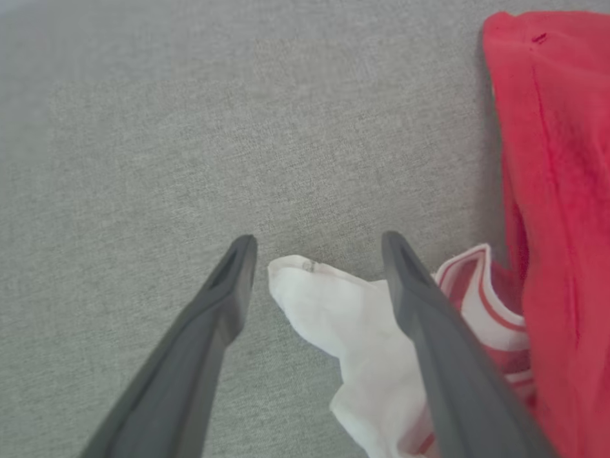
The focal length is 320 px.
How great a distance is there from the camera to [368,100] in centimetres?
18.7

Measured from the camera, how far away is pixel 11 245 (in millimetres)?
204

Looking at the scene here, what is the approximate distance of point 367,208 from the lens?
17.2cm

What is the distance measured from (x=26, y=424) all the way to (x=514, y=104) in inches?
12.37

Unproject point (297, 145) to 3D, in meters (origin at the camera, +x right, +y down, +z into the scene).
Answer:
(-0.004, -0.050, 0.187)

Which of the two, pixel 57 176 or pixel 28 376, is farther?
pixel 57 176

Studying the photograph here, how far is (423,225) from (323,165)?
0.216ft

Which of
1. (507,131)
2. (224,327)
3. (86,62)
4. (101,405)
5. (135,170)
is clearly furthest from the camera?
(86,62)

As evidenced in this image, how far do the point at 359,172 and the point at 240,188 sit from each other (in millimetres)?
70

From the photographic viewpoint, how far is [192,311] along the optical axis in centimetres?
7.6

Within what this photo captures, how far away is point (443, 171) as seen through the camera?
0.561 ft

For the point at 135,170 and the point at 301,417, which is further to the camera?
the point at 135,170

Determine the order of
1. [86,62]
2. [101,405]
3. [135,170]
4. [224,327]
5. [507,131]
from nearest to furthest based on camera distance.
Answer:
[224,327] < [507,131] < [101,405] < [135,170] < [86,62]

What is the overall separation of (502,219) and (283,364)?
139mm

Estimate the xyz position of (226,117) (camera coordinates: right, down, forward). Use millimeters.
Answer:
(-49, -69, 199)

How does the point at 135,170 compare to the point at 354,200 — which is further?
the point at 135,170

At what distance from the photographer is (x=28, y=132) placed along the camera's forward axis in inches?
8.81

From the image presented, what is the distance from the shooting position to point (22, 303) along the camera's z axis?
0.635 ft

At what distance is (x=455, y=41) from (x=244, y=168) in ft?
0.513

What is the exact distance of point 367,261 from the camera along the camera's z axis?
0.547ft

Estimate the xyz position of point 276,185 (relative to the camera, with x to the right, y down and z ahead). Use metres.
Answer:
(-0.016, -0.025, 0.183)

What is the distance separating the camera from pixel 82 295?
18.7 centimetres

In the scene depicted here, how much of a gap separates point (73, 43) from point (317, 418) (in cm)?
30.9
